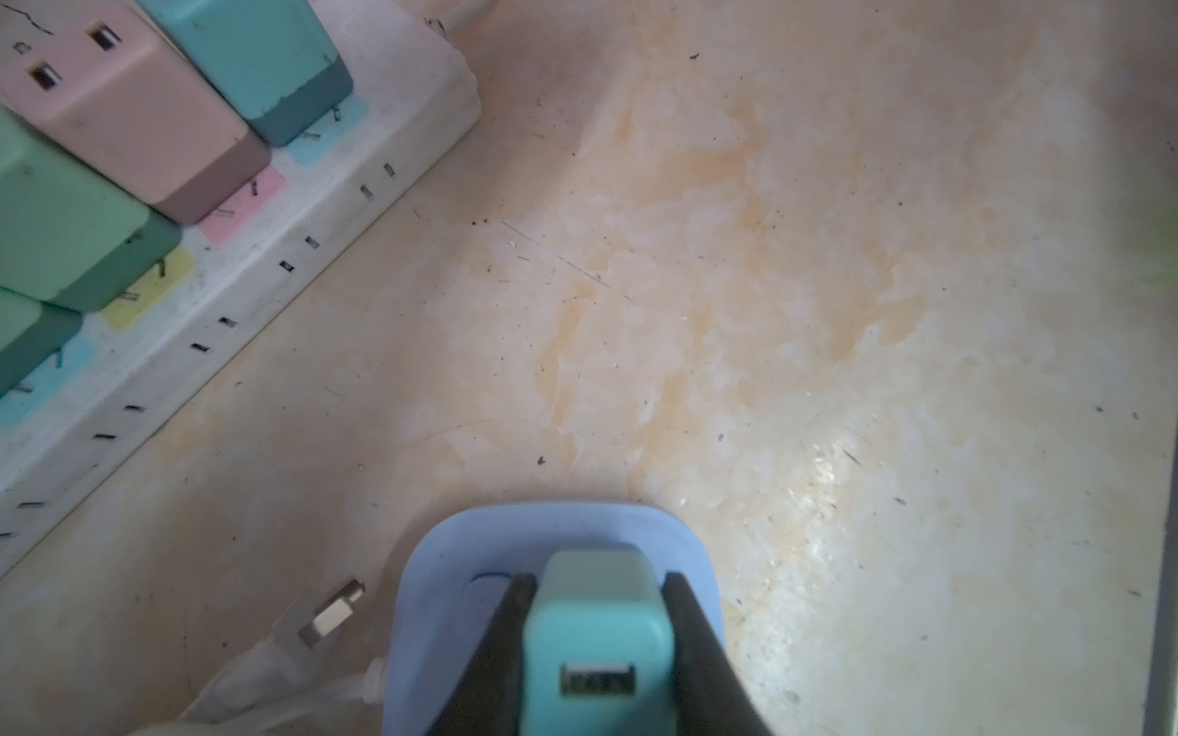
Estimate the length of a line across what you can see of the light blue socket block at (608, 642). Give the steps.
Physical size ~ 2.5 cm
Edge pixels: (523, 642), (673, 642)
Size in pixels = 673 - 523 = 150 px
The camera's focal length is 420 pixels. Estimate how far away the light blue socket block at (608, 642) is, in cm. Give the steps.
Distance from the camera = focal length * physical size / size in pixels = 420 * 2.5 / 150 = 7.0 cm
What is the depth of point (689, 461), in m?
0.160
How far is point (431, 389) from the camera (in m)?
0.169
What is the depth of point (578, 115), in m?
0.200
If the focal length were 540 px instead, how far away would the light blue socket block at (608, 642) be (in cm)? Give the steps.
Distance from the camera = focal length * physical size / size in pixels = 540 * 2.5 / 150 = 9.0 cm
